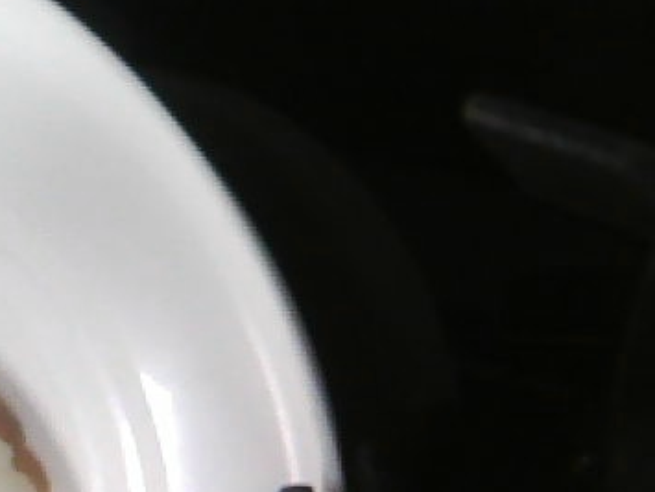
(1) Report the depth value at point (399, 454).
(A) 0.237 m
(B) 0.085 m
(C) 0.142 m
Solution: C
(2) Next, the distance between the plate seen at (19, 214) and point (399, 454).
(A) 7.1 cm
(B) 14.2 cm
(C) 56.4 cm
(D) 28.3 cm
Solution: A
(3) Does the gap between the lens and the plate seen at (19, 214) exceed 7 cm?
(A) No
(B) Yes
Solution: B
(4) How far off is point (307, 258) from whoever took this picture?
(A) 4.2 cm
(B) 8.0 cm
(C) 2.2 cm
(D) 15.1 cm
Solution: D
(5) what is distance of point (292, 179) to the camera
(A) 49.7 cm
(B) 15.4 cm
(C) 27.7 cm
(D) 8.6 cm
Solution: B
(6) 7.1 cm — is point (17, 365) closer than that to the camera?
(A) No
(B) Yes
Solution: A
